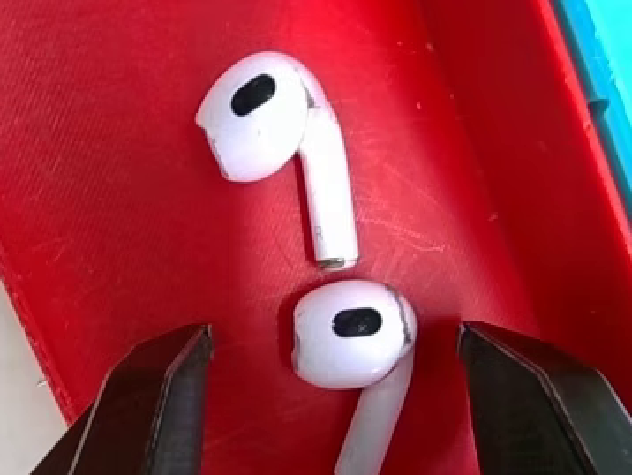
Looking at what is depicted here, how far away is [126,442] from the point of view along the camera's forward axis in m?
0.065

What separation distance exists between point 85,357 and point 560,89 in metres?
0.075

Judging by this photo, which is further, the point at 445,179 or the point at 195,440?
the point at 445,179

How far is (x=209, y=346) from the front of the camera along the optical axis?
0.291 feet

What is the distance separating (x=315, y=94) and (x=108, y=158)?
32 mm

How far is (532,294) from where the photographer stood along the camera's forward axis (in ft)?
0.364

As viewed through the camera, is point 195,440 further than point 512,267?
No

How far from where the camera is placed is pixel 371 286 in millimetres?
104

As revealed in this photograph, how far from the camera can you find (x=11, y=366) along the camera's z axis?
4.00 inches

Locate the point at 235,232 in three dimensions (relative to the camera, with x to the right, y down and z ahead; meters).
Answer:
(-0.012, -0.001, 0.106)

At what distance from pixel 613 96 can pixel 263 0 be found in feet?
0.171

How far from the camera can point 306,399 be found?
106 millimetres

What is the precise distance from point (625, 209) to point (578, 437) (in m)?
0.043

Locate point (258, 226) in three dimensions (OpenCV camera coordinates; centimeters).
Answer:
(-0.9, -0.1, 10.6)

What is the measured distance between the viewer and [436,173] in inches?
4.37

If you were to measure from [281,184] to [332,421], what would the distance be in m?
0.037

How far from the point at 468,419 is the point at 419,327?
0.016 meters

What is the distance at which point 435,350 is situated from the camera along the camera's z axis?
0.109 m

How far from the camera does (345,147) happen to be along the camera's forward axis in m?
0.108

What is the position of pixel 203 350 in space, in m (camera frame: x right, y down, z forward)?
(-0.014, 0.014, 0.084)
